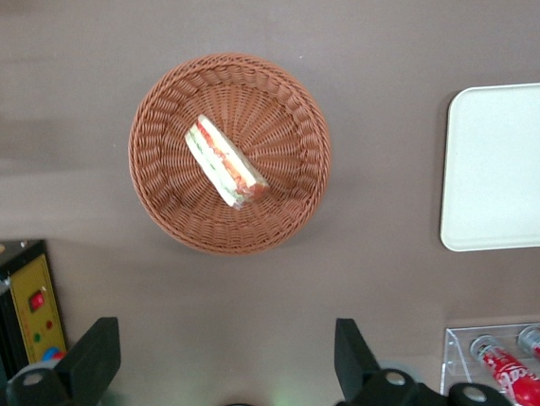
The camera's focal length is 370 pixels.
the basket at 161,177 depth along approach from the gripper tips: 42.1 cm.
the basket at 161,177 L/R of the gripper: Left.
